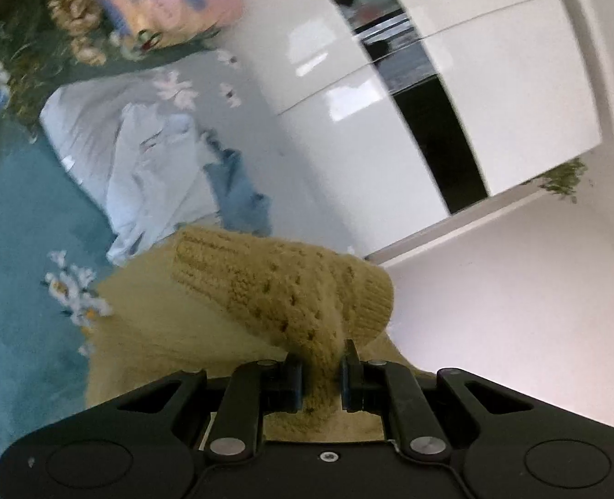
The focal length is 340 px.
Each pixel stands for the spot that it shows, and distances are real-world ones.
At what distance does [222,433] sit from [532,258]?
3.205 meters

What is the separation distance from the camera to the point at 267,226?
913 millimetres

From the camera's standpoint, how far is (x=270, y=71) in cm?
156.8

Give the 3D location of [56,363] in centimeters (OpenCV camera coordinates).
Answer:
(-33.9, 14.5, 34.8)

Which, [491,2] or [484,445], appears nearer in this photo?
[484,445]

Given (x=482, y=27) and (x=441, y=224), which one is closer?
(x=482, y=27)

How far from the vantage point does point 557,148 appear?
1624 millimetres

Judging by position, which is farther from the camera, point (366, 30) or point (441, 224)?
point (441, 224)

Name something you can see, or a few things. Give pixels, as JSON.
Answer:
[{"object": "mustard-yellow knit sweater", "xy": [279, 288]}]

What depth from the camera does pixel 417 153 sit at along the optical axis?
5.859 feet

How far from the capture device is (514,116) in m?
1.574

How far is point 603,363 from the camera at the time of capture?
5.012 ft

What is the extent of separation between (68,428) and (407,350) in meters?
2.963

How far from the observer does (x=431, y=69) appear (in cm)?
150.9

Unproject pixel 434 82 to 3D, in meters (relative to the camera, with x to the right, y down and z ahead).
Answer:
(0.644, -0.880, 1.545)

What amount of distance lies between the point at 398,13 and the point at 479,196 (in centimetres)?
117.1

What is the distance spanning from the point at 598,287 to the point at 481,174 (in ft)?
4.571

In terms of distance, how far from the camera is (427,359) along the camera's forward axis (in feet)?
8.372
